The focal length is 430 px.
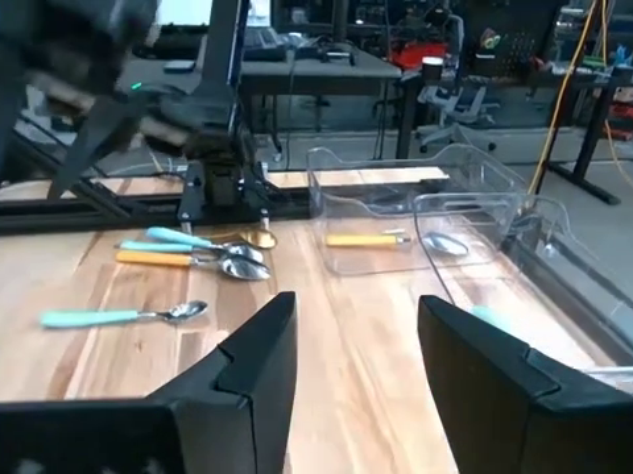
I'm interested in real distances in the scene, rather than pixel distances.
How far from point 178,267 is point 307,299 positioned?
16.6 centimetres

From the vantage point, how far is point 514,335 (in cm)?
42.7

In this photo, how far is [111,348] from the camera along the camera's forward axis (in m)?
0.403

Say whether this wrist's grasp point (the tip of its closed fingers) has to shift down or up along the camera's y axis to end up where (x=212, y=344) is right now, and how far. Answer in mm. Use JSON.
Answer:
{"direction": "down", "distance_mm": 85}

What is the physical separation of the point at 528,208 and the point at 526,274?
81 mm

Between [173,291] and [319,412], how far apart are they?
226mm

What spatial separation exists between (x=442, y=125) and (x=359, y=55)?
2.603 meters

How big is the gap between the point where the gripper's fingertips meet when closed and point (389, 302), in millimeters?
372

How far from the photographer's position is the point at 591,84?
2.379 m

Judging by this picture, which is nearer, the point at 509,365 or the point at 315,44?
the point at 509,365

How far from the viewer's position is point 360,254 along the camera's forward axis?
547mm

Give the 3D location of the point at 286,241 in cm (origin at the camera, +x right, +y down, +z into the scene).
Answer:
(-3.9, 0.6, 57.9)

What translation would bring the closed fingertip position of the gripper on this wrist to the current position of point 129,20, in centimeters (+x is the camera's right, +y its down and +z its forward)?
(-13.0, -15.4, 15.9)

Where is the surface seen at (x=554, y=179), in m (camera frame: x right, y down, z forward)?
(1.763, -0.425, 3.088)

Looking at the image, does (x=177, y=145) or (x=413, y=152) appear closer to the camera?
(x=177, y=145)

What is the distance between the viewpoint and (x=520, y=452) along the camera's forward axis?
6.2 cm

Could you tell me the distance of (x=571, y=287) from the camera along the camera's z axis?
1.529 feet

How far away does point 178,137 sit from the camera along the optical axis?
1.113 feet

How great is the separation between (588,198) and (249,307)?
10.010ft

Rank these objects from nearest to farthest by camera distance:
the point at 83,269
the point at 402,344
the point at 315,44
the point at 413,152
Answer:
1. the point at 402,344
2. the point at 83,269
3. the point at 315,44
4. the point at 413,152

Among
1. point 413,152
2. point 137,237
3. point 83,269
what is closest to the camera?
point 83,269

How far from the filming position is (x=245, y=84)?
3.076ft

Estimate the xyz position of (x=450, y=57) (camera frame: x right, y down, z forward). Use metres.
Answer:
(0.706, -0.949, 2.215)

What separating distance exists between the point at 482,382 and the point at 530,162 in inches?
143.42

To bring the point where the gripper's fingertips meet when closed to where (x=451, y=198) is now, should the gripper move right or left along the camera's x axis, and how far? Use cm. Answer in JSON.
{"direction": "right", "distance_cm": 14.0}

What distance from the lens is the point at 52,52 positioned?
273mm

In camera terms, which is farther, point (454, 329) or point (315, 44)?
point (315, 44)
